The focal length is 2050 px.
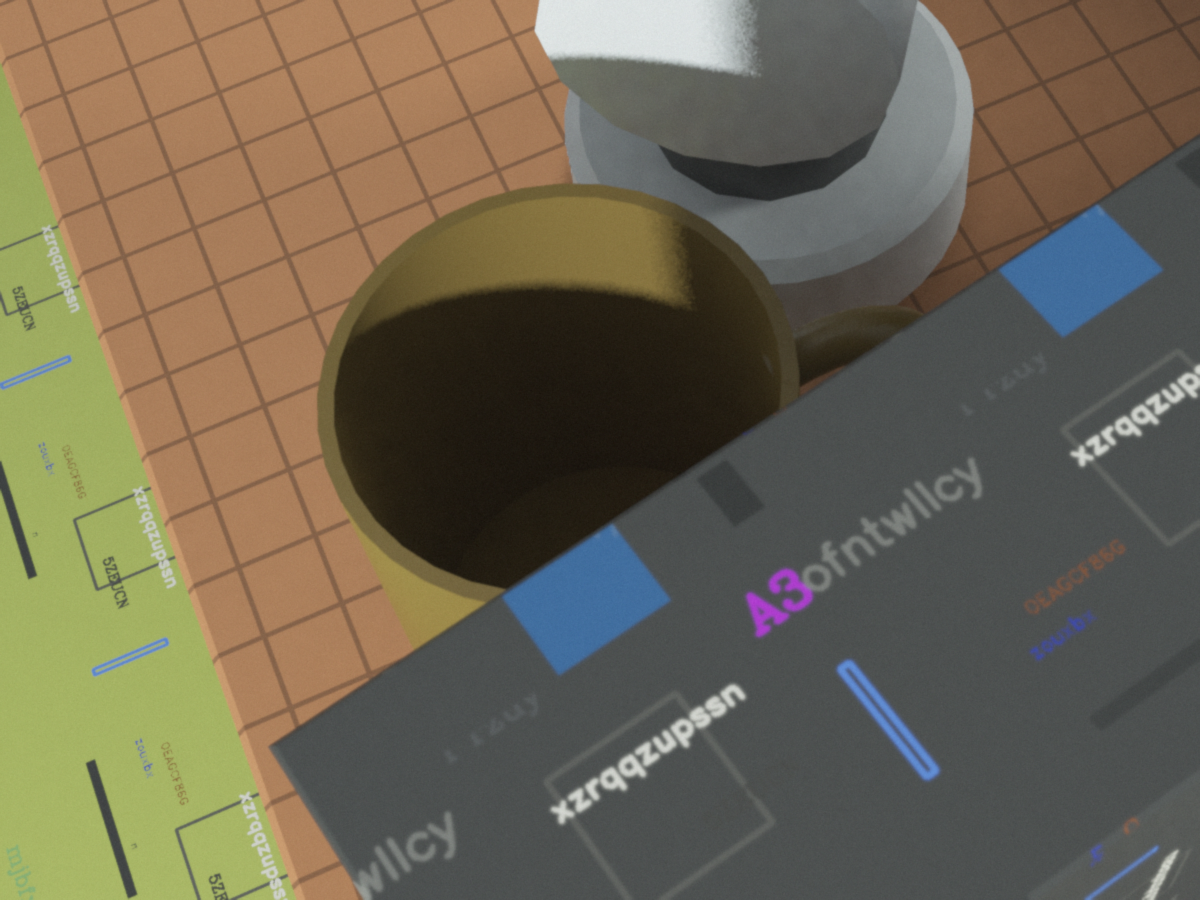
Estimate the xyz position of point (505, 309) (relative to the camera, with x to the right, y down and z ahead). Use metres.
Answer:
(-0.019, -0.028, 0.407)

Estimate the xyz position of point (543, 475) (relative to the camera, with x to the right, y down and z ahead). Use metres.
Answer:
(-0.013, 0.006, 0.470)

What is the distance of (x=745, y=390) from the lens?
1.338 ft

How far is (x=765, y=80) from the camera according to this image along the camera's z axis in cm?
40.7

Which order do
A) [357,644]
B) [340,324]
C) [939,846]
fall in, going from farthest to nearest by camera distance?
[357,644], [340,324], [939,846]

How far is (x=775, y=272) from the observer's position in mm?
460

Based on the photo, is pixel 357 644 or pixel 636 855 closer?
pixel 636 855

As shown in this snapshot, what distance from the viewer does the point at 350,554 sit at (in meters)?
0.475

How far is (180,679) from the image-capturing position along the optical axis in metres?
1.283

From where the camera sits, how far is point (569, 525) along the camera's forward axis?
46.8 centimetres

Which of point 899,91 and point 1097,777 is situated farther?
point 899,91

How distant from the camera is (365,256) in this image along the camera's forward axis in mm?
513

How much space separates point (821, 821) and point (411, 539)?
8.75 inches

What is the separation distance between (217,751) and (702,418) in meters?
0.880

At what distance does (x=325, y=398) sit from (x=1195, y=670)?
18.5 centimetres

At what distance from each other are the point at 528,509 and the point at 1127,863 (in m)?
0.257

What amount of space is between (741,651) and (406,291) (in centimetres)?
17.3

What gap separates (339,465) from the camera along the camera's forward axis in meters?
0.356

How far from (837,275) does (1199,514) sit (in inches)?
9.42

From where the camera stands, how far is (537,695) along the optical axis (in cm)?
22.5

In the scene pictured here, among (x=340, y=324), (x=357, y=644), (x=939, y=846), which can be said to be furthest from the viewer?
(x=357, y=644)

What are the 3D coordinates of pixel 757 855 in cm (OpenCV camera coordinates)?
(1.6, 4.2, 21.4)

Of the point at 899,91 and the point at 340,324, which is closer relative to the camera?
the point at 340,324
